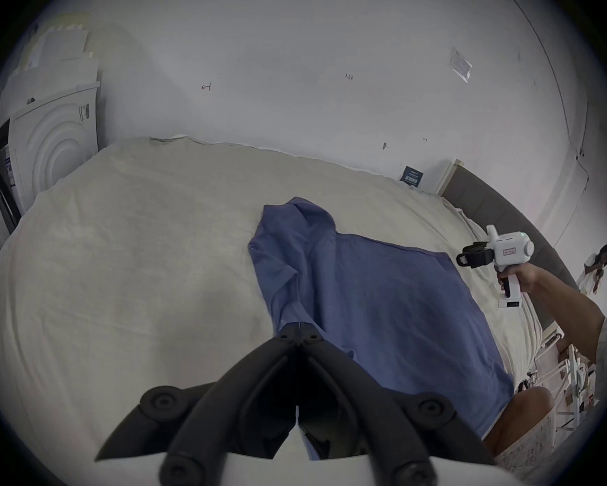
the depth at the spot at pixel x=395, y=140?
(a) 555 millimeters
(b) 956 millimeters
b
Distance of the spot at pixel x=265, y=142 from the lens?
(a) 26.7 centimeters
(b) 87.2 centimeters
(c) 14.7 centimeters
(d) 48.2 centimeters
b
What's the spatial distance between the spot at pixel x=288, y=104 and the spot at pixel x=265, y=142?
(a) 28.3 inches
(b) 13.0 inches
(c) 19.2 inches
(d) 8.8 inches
d
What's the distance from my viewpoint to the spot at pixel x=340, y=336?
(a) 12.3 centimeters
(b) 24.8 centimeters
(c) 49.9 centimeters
b
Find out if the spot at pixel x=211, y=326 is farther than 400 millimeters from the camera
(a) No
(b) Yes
a
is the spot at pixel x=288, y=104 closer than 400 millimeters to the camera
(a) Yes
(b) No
b
